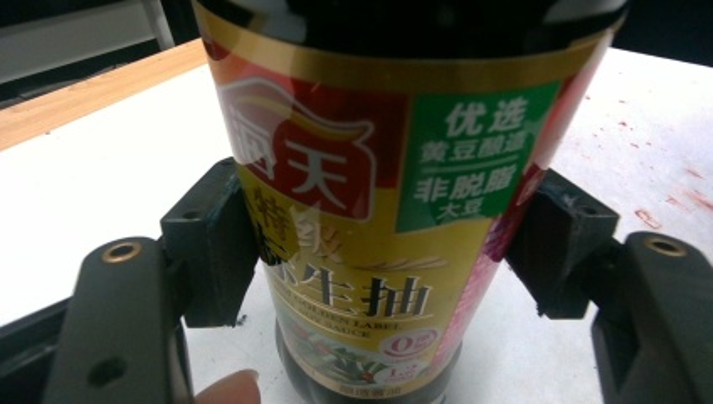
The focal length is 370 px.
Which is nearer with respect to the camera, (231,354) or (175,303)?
(175,303)

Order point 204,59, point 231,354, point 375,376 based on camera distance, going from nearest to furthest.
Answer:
1. point 375,376
2. point 231,354
3. point 204,59

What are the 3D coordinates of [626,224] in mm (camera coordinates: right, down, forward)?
(149, 12, 200)

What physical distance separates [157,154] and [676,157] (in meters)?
0.347

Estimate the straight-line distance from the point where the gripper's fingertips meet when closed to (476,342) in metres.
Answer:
0.090

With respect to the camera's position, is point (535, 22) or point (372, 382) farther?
point (372, 382)

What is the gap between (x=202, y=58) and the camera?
383mm

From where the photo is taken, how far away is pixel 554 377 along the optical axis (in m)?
0.142

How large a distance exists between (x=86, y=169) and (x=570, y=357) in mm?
280

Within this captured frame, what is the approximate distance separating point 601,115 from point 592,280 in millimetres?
262

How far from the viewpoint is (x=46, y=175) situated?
22.0 cm

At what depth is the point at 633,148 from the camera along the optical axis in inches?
9.87

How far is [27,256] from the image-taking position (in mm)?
179

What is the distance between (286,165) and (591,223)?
61mm

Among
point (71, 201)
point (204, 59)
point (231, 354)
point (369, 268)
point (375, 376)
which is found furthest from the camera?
point (204, 59)

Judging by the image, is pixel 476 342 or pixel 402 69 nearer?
pixel 402 69

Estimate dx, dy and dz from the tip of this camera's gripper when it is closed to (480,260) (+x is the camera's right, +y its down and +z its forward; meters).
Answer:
(0.017, 0.015, -0.045)

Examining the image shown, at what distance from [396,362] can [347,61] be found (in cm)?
6.6

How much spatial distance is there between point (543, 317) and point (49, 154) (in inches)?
11.96

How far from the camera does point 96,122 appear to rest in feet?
0.858

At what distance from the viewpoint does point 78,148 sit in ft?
0.786

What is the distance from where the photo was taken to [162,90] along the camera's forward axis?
0.970ft

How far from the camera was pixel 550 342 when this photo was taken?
0.501 feet

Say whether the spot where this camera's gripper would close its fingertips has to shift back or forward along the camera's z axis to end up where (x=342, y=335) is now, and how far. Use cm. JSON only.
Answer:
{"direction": "back", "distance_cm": 3.4}

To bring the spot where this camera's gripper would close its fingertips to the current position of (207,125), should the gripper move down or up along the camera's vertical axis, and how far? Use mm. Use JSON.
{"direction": "up", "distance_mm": 51}

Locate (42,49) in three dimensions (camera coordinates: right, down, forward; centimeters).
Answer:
(-108.0, -52.6, 124.8)

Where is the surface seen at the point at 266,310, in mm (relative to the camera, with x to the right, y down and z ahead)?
(-40, 48, 161)
